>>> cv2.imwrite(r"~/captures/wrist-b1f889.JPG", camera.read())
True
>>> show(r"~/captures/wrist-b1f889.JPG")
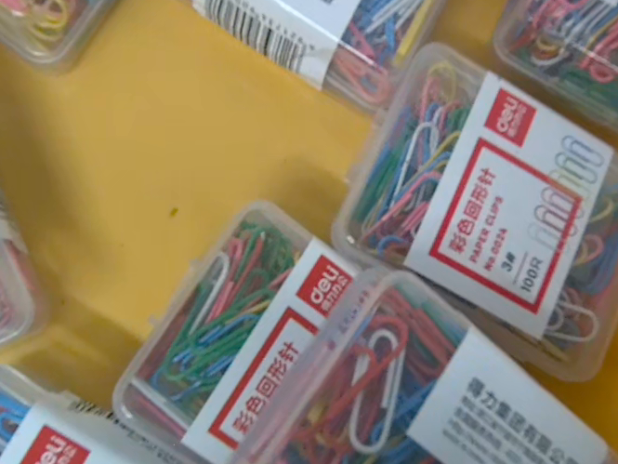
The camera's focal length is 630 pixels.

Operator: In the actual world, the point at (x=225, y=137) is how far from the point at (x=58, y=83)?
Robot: around 0.041m
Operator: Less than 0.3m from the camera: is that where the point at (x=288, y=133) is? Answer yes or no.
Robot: yes
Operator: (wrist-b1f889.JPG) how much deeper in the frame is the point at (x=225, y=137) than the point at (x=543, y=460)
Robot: around 0.049m
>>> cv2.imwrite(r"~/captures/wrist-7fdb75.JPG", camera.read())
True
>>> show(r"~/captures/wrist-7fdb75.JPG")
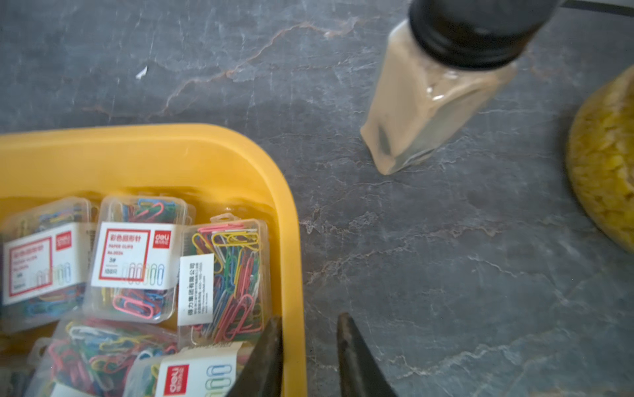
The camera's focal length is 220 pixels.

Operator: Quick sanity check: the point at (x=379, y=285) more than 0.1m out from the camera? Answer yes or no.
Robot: yes
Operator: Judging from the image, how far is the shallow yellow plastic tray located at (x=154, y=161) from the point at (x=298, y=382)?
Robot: around 0.120m
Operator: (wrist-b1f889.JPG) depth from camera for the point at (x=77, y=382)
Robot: around 0.146m
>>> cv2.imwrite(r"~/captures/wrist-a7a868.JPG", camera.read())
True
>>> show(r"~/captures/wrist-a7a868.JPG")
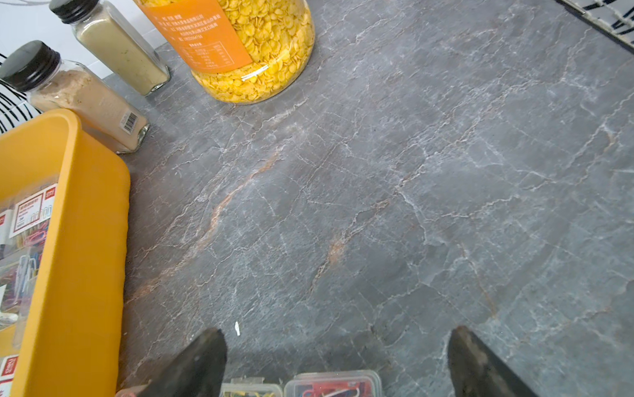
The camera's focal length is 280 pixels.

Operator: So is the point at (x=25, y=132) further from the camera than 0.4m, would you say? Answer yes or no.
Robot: no
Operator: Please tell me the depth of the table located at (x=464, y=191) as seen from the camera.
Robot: around 0.187m
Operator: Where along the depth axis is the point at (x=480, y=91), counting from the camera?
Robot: around 0.211m
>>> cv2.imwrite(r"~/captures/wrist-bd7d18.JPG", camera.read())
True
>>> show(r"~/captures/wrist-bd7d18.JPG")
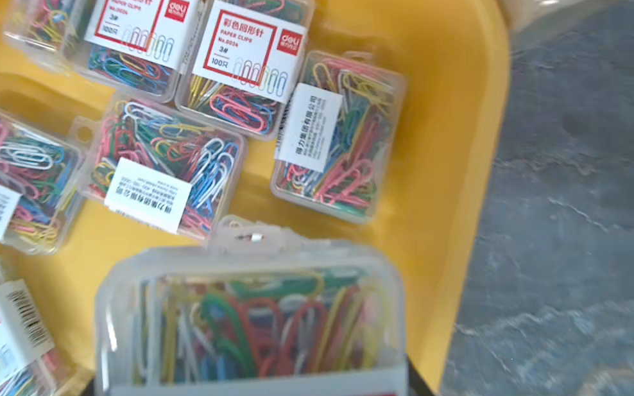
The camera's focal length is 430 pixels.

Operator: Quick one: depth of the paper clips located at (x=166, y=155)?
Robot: around 0.193m
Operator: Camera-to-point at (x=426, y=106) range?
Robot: around 0.204m
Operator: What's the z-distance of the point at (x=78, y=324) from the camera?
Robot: around 0.207m
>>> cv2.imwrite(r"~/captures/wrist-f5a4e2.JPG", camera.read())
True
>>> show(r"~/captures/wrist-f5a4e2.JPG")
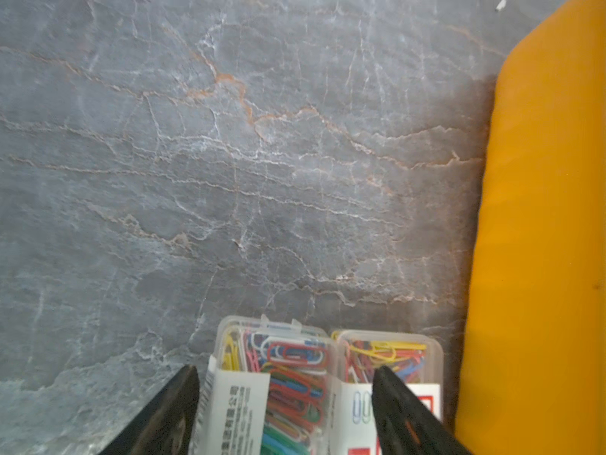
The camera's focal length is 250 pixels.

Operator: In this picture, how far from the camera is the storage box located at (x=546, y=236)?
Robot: around 0.119m
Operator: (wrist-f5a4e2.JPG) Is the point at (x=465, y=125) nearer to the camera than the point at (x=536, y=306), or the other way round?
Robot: the point at (x=536, y=306)
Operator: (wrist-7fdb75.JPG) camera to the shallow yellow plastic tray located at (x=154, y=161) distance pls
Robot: around 0.120m
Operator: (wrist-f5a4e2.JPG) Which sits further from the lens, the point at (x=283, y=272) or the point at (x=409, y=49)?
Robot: the point at (x=409, y=49)
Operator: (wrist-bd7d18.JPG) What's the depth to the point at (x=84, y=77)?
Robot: around 0.197m
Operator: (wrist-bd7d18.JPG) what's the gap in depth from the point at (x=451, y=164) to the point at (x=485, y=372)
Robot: around 0.065m
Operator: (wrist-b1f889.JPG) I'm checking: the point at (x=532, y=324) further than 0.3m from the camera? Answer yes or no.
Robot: no
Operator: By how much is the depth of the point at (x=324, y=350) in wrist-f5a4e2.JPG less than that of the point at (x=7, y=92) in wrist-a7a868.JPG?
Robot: 0.327m
